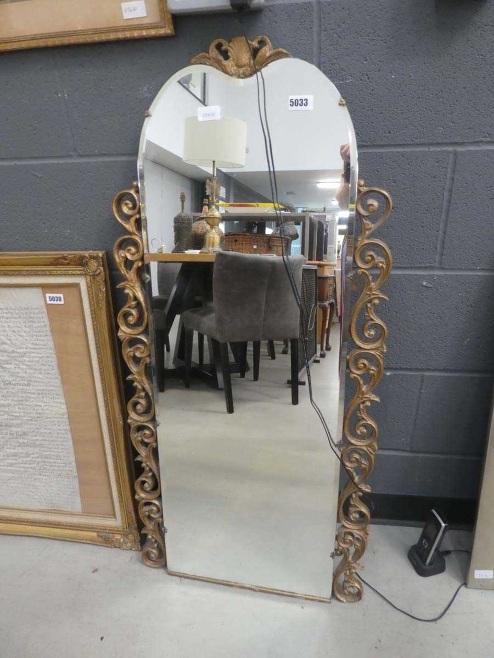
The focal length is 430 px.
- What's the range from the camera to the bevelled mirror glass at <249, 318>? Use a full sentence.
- Relative to the camera, the bevelled mirror glass at <249, 318> sits at a depth of 95.1cm.
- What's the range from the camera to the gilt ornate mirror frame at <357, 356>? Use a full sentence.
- Relative to the camera, the gilt ornate mirror frame at <357, 356> sits at a depth of 86.7cm.
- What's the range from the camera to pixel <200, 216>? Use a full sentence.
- Relative to the camera, pixel <200, 216> sits at a depth of 90.3cm.
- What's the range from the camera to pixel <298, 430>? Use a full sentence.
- Relative to the camera, pixel <298, 430> sits at a depth of 94.3cm.
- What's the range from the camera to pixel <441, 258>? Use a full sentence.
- Relative to the camera, pixel <441, 258> sits at a depth of 92.8cm.
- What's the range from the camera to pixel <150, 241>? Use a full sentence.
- Relative to the camera, pixel <150, 241> sits at a depth of 88.5cm.
